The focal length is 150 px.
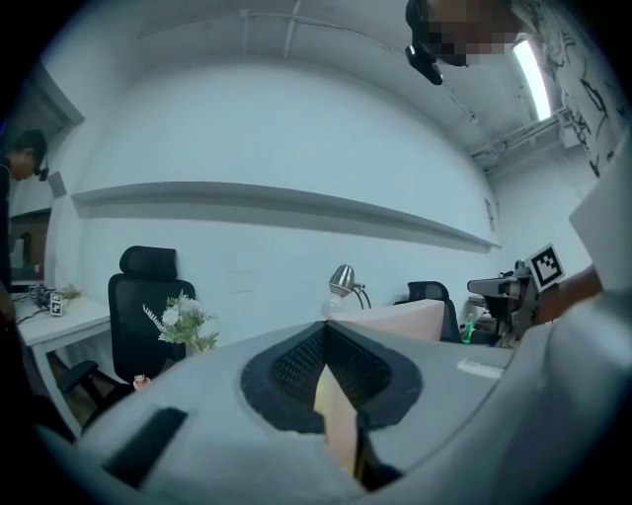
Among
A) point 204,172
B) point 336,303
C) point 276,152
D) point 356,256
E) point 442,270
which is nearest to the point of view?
point 336,303

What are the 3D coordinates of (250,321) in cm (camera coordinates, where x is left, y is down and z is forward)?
(36.5, 37.3, 70.0)

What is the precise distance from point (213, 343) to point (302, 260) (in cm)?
56.4

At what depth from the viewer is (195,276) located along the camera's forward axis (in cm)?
63.9

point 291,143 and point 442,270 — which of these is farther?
point 442,270

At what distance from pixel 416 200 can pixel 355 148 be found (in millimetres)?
558

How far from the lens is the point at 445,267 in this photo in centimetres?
119.5

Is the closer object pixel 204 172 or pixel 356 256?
pixel 204 172

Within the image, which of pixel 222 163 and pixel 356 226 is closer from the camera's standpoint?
pixel 222 163

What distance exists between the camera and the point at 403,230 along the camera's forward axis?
3.457ft

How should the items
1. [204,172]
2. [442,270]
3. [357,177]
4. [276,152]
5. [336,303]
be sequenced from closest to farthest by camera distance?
1. [336,303]
2. [204,172]
3. [276,152]
4. [357,177]
5. [442,270]

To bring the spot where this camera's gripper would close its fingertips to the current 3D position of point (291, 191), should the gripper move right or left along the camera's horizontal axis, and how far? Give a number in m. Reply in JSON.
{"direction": "left", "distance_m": 0.146}

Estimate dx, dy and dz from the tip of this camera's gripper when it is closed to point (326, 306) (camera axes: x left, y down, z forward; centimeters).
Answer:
(-0.6, 6.7, 19.9)

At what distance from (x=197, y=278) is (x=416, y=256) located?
1.469 meters

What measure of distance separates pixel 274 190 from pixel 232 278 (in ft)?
1.623

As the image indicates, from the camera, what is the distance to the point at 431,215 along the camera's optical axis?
0.973 m

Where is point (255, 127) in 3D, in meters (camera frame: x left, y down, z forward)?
(0.361, -0.688, 0.655)

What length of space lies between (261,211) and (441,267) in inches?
61.91

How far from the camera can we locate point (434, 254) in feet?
3.768

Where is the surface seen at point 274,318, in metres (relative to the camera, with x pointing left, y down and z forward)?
(0.244, 0.362, 0.738)

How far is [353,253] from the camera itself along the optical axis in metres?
0.907

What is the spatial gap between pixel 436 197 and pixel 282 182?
48.39 inches

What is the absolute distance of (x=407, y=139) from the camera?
1028mm

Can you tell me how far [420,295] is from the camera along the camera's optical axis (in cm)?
87.0

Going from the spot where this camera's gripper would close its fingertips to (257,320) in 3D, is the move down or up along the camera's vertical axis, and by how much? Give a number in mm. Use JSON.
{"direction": "down", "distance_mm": 315}

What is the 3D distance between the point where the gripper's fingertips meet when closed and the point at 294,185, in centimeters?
69.8

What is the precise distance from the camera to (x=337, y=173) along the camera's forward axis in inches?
30.17
